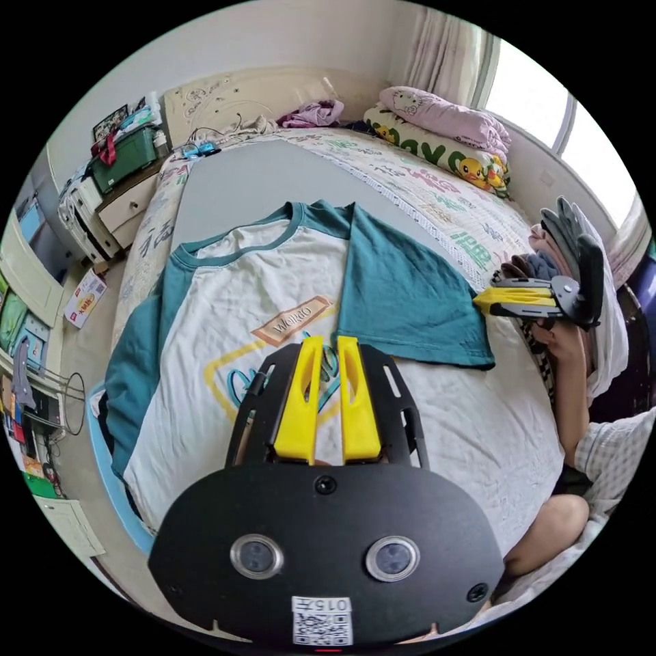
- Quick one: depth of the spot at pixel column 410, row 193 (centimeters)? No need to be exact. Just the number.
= 43
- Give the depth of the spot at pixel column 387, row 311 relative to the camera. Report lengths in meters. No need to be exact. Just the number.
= 0.23
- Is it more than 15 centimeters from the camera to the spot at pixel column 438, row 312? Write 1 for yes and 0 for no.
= 1
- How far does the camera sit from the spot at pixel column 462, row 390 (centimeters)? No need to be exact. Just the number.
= 20
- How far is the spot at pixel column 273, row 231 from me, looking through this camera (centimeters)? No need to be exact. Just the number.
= 28
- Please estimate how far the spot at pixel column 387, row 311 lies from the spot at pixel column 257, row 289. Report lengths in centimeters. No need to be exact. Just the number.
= 17
